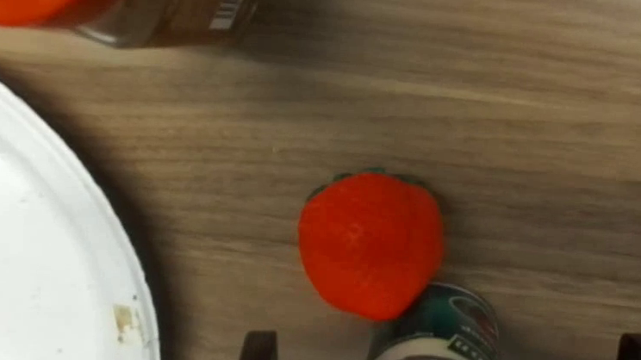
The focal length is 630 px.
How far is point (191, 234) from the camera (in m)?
0.235
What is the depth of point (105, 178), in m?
0.234
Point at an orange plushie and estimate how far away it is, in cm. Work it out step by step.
Pixel: (370, 219)
Edges: (299, 222), (439, 265)
Size in pixels = sqrt((439 - 299)^2 + (265 - 222)^2) = 146 px
True size: about 4.4 cm
Distance from the camera = focal length * true size / size in pixels = 630 * 4.4 / 146 = 19.0 cm
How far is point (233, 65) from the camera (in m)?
0.211
